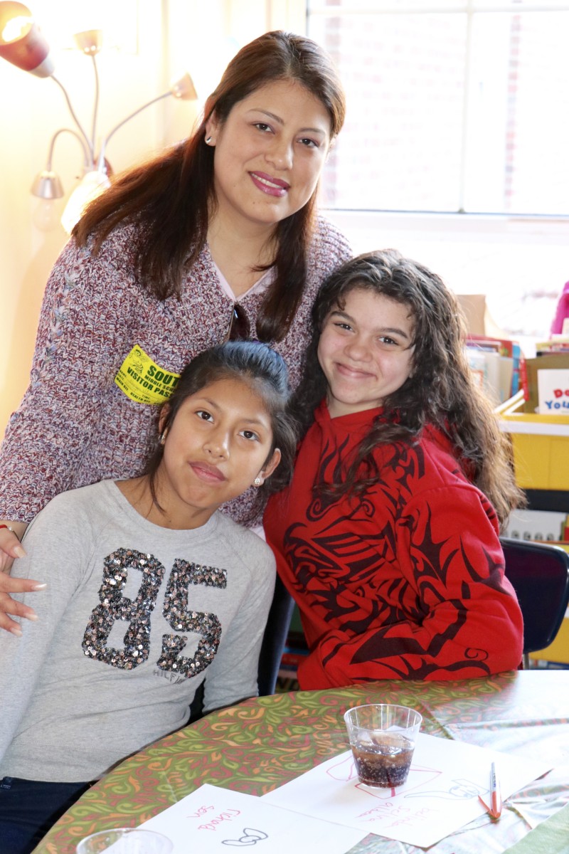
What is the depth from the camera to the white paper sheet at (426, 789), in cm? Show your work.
Edge pixels: (262, 798), (548, 767)
Physical size across the view ≈ 28.0 cm
Size in the image = √((548 − 262)² + (798 − 767)²) = 288 px
Focal length ≈ 920 px
Depth = focal length × physical size / size in the image = 920 × 28.0 / 288 = 89.4 cm
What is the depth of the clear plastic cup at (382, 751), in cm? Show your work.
Edge pixels: (382, 704), (382, 787)
Physical size across the view ≈ 8.4 cm
Size in the image = 787 − 704 = 83 px
Depth = focal length × physical size / size in the image = 920 × 8.4 / 83 = 93.1 cm
